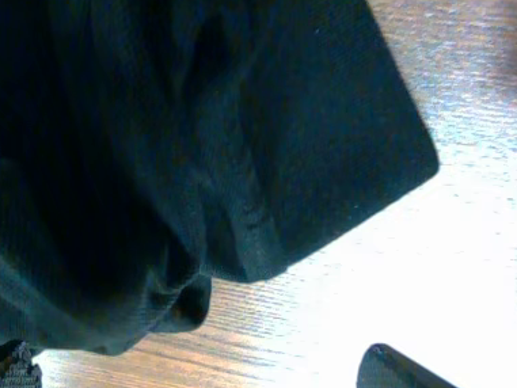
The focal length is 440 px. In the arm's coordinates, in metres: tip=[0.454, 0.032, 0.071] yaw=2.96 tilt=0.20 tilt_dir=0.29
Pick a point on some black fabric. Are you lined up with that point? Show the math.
Black fabric: pixel (78, 136)
Where the gripper would land: (224, 234)
Gap right in the picture ≈ -0.046 m
Gap up in the picture ≈ 0.029 m
Picture right, in the arm's axes = (cos(yaw), sin(yaw)) = (cos(2.96), sin(2.96)) = (-0.984, 0.181)
Picture up, in the arm's axes = (-sin(yaw), cos(yaw)) = (-0.181, -0.984)
Move = gap right * picture right + gap up * picture up = -0.046 * (-0.984, 0.181) + 0.029 * (-0.181, -0.984) = (0.040, -0.037) m
New position = tip + move = (0.454, 0.032) + (0.040, -0.037) = (0.494, -0.005) m
Length of the move = sqrt(0.040^2 + (-0.037)^2) = 0.054 m
Lined up (within 0.02 m)? 0.054 >= 0.02, so no
